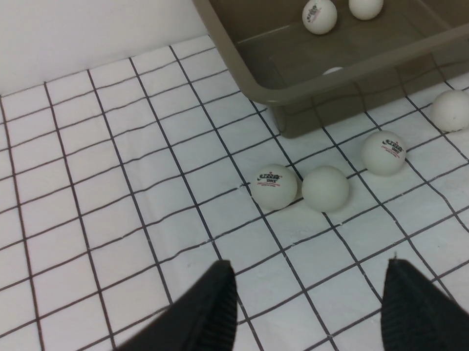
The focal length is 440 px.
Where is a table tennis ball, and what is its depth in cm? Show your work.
Pixel: (324, 184)
Endpoints: (302, 188), (349, 188)
Apparent span = 349 − 302 = 47 px
Physical span ≈ 3.9 cm
Distance from the camera = focal length × physical span ÷ apparent span = 440 × 3.9 ÷ 47 = 36.5 cm
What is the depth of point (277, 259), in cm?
35.6
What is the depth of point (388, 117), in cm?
44.2
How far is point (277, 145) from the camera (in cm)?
42.7
